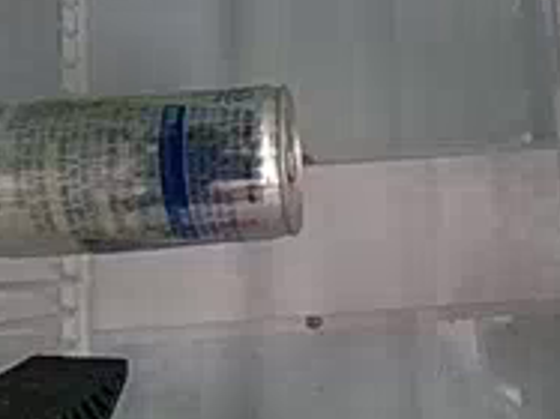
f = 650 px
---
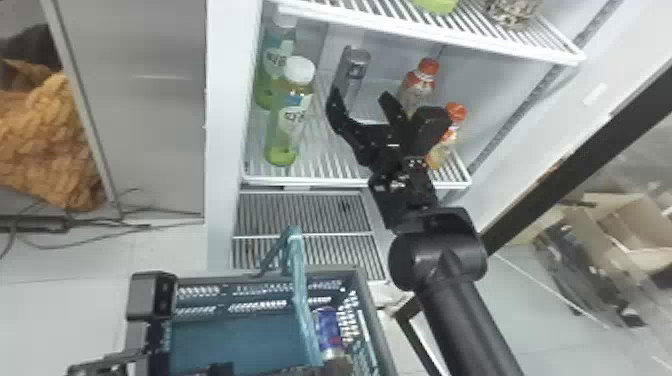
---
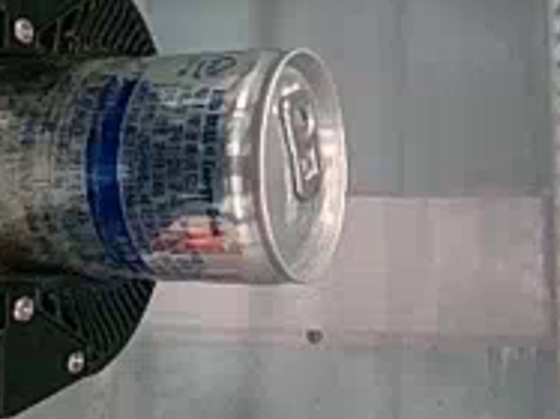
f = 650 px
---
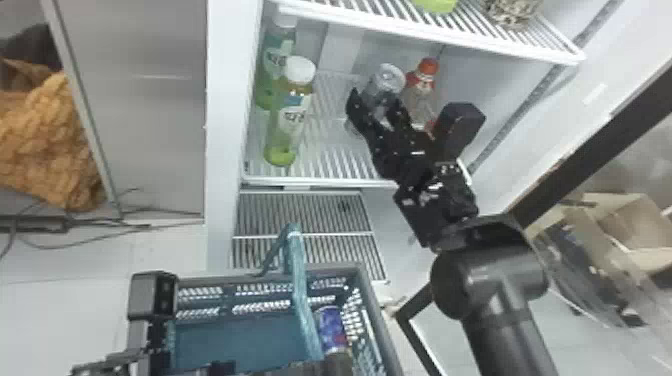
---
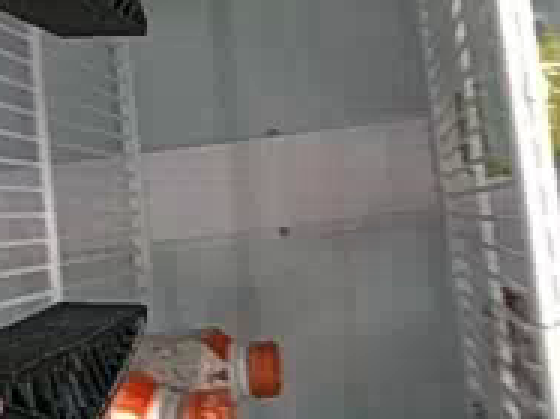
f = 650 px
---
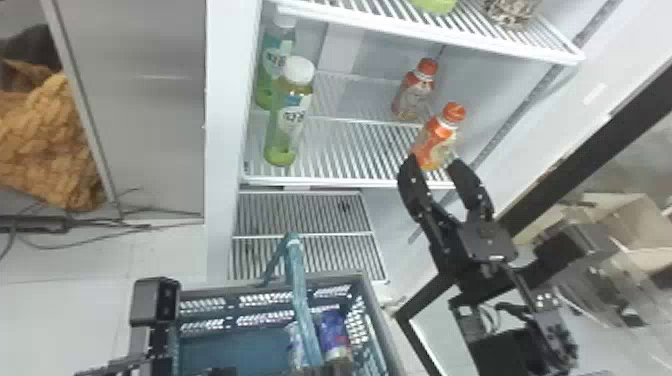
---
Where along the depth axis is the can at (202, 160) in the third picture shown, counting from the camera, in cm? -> 13.2
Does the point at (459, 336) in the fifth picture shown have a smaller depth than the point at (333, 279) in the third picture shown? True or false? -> false
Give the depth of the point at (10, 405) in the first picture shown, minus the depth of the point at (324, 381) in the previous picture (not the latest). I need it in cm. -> -44.5
